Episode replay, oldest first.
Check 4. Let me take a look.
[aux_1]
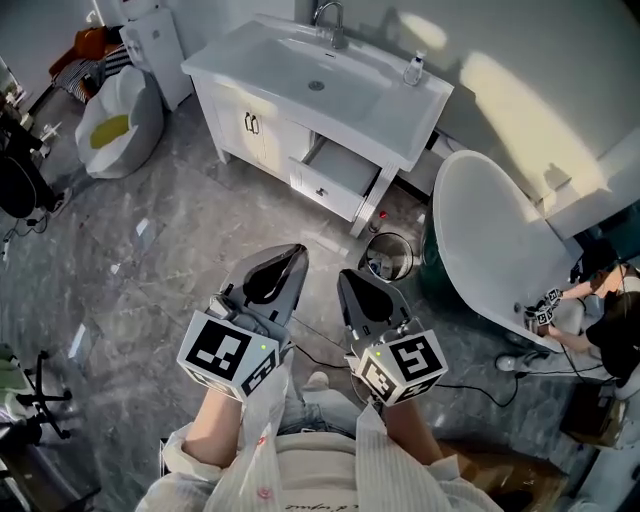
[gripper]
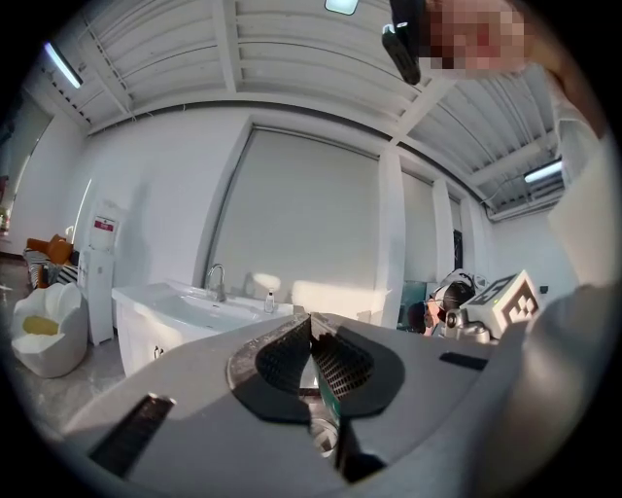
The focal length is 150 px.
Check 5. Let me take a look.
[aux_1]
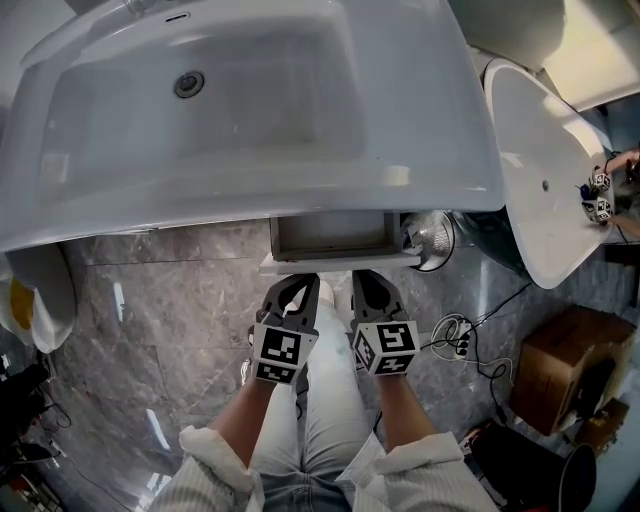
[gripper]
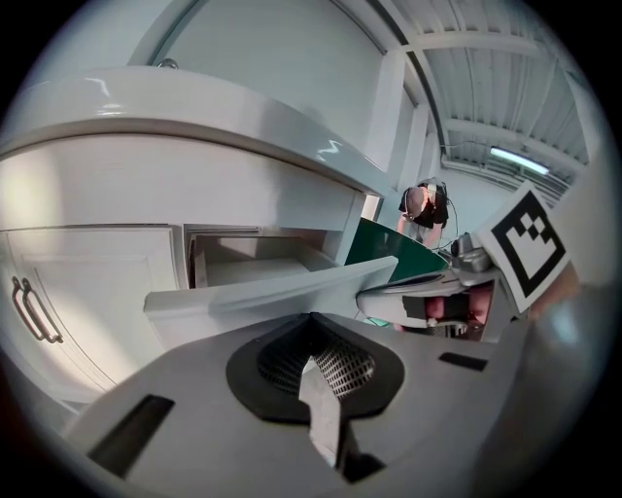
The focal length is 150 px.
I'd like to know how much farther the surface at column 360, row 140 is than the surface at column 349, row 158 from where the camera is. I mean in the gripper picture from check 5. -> Around 0.9 m
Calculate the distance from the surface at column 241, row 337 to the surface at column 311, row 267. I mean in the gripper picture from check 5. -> Around 0.3 m
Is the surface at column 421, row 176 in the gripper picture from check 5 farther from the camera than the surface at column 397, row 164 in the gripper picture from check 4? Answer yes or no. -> Yes
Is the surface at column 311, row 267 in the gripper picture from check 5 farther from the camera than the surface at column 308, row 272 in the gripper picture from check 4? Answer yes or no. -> No
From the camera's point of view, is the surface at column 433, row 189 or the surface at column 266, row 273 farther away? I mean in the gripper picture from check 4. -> The surface at column 433, row 189
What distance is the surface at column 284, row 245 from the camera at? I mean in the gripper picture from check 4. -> Around 1.2 m
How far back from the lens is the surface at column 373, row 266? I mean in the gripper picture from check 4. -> Around 1.4 m
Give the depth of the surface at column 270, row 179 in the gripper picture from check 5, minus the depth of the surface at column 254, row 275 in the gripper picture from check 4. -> -1.0 m
